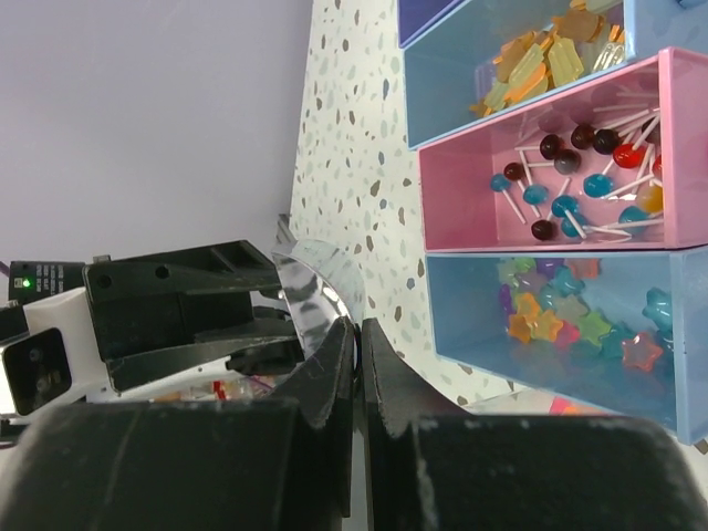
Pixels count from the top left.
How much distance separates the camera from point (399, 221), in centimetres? Point (399, 221) has a depth from the camera of 46.8cm.
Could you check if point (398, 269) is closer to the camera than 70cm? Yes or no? yes
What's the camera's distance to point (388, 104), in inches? The distance between the lens and point (388, 104) is 18.4in.
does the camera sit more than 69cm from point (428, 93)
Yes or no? no
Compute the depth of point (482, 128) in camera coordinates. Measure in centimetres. Point (482, 128) is at a depth of 25.3cm.
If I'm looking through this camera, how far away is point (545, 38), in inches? From the viewpoint of this photo, point (545, 38) is 10.6in away.
